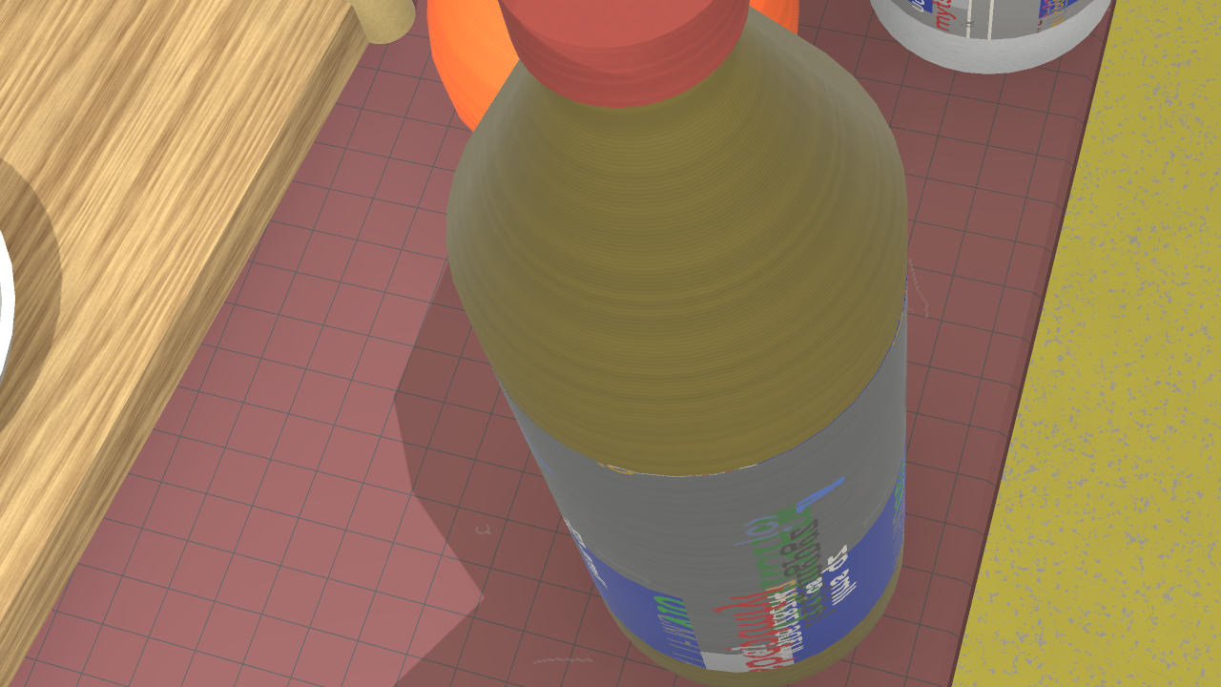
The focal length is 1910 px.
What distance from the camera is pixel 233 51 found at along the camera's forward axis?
469 millimetres

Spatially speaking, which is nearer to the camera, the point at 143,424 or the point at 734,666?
the point at 734,666

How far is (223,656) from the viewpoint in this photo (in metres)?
0.422

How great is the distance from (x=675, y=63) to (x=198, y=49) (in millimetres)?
275

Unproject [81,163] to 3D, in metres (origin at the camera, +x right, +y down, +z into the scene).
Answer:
(-0.128, -0.043, 0.461)

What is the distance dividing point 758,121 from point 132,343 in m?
0.235

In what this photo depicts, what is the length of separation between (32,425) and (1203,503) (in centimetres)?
84.5

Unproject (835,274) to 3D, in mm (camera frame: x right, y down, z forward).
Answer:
(31, -9, 262)

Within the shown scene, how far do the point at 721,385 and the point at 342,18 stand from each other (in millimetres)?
237

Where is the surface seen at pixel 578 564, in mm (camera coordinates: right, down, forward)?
(-7, 49, 420)

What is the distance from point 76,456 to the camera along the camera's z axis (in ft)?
1.406

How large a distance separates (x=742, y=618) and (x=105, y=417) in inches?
6.39

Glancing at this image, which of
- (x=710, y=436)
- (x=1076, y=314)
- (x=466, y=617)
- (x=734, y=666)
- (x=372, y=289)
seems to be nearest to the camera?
(x=710, y=436)

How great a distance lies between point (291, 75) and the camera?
46.3 cm

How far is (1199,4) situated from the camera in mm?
1264

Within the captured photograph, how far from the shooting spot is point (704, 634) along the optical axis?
1.203 ft

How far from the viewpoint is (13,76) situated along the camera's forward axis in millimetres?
475

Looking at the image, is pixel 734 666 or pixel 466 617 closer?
pixel 734 666

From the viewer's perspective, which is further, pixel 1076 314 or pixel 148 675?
pixel 1076 314

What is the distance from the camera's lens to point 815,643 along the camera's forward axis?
15.04 inches

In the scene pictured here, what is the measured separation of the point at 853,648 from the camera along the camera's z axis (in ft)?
1.323

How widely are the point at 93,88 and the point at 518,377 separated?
0.774ft

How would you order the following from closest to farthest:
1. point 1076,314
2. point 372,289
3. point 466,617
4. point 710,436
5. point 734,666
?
1. point 710,436
2. point 734,666
3. point 466,617
4. point 372,289
5. point 1076,314
